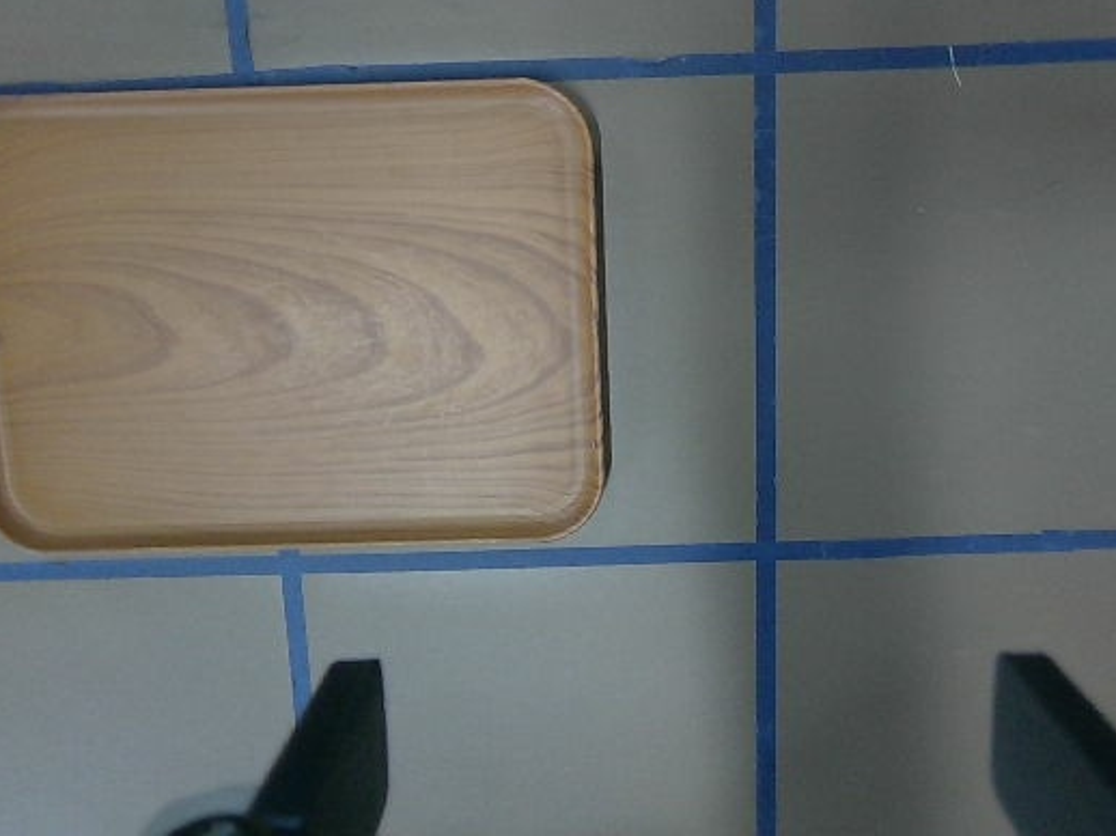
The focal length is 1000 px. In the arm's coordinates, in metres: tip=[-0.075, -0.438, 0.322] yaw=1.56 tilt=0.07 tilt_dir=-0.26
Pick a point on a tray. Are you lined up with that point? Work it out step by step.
Tray: pixel (266, 317)
Where the gripper would land: (642, 323)
Error right in the image ≈ -0.183 m
Error up in the image ≈ 0.005 m
Image right, in the arm's axes = (cos(yaw), sin(yaw)) = (cos(1.56), sin(1.56)) = (0.011, 1.000)
Image up, in the arm's axes = (-sin(yaw), cos(yaw)) = (-1.000, 0.011)
Move = error right × image right + error up × image up = -0.183 × (0.011, 1.000) + 0.005 × (-1.000, 0.011) = (-0.007, -0.183) m
New position = tip + move = (-0.075, -0.438) + (-0.007, -0.183) = (-0.082, -0.621) m
Length of the move = √((-0.007)² + (-0.183)²) = 0.183 m
Lined up (within 0.02 m)? 0.183 ≥ 0.02, so no
